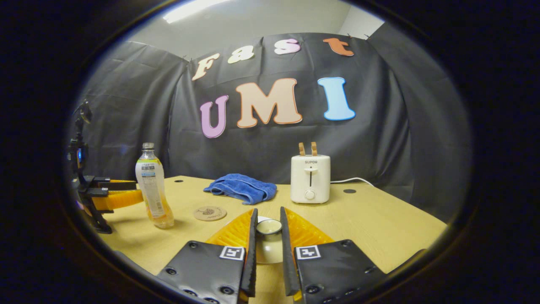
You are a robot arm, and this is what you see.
- Tell me if the white toaster seen at (310, 167) is wider than 3.1 inches. True or false?
- true
- how far away is the round coaster seen at (209, 213) from the camera in this shot
Use a full sentence.
- From where the picture was taken, the round coaster seen at (209, 213) is about 12.8 inches away.
